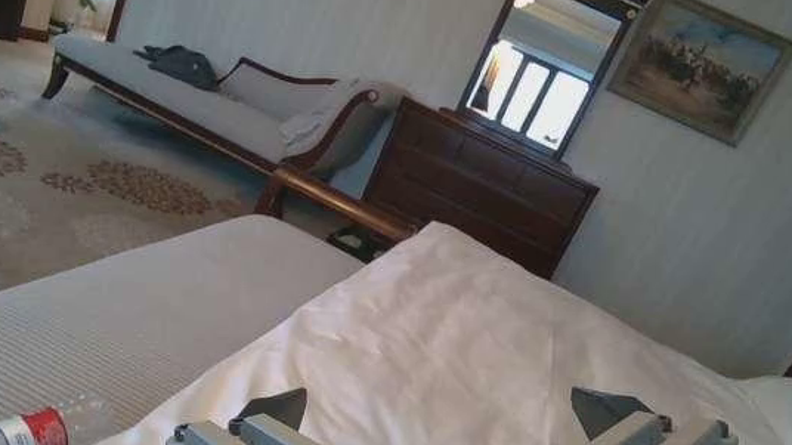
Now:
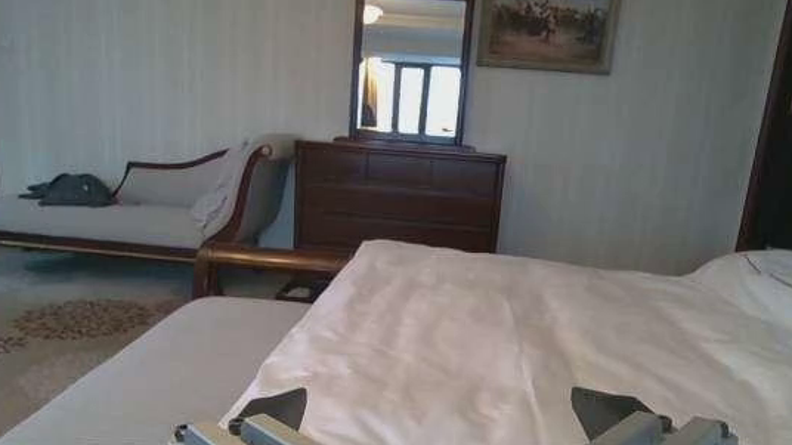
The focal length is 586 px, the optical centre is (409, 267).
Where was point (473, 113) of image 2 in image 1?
[584, 134]
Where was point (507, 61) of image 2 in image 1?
[638, 96]
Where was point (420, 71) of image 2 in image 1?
[545, 72]
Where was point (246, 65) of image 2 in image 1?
[385, 6]
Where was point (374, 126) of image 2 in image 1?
[482, 110]
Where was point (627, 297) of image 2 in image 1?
[669, 381]
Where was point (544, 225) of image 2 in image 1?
[608, 269]
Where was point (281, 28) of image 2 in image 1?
out of view
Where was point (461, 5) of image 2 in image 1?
[616, 24]
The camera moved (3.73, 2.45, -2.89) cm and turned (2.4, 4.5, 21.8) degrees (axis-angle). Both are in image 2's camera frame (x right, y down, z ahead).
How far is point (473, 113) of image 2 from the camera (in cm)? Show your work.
Match in image 1: (584, 134)
Lens distortion: small
With the camera's turn undone = (584, 134) rotated by (-2.4, -4.5, -21.8) degrees = (479, 116)
Shift in x = 479 - 473 = 6 px, too small to triangulate
Depth by eye ≈ 356.6 cm
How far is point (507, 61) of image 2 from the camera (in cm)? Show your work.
Match in image 1: (638, 96)
Lens distortion: small
With the camera's turn undone = (638, 96) rotated by (-2.4, -4.5, -21.8) degrees = (513, 64)
Shift in x = 513 - 507 = 6 px, too small to triangulate
Depth by eye ≈ 348.8 cm
